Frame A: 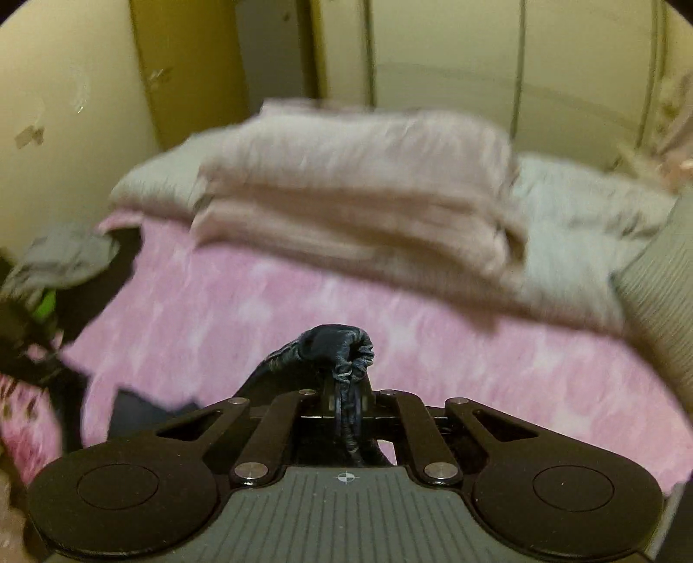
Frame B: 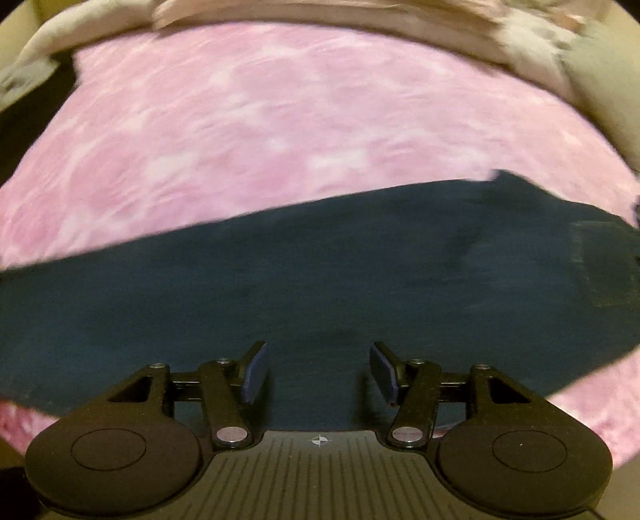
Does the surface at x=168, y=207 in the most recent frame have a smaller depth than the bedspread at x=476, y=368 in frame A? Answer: yes
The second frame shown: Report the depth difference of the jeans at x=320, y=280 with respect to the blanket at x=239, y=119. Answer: -8.9 cm
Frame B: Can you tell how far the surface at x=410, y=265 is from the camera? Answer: 21.8 cm
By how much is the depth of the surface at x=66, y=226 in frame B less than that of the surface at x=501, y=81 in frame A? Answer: 106.0 cm
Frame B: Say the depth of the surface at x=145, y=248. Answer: 21.3 cm
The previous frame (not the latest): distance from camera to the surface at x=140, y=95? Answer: 148.0 cm
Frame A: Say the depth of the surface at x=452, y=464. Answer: 6.1 cm
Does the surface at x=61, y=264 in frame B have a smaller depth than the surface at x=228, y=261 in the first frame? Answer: yes
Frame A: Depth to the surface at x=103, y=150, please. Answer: 145.2 cm
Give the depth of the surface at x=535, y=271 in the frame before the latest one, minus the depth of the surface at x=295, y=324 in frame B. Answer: 29.6 cm
